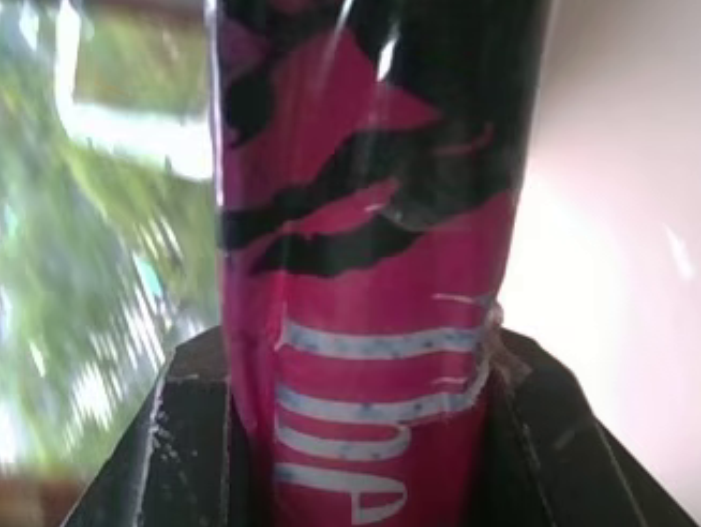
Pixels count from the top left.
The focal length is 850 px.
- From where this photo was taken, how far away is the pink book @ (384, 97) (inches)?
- It's roughly 2.2 in from the lens.
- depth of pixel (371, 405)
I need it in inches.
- About 2.5 in from the camera.
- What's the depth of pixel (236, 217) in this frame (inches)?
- That's 2.4 in.
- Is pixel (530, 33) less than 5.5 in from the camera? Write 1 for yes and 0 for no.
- 1
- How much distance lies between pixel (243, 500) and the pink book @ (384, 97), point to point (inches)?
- It comes to 1.2 in.
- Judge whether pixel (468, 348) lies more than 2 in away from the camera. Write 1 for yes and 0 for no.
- 1
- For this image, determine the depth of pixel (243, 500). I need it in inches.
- It's about 2.4 in away.
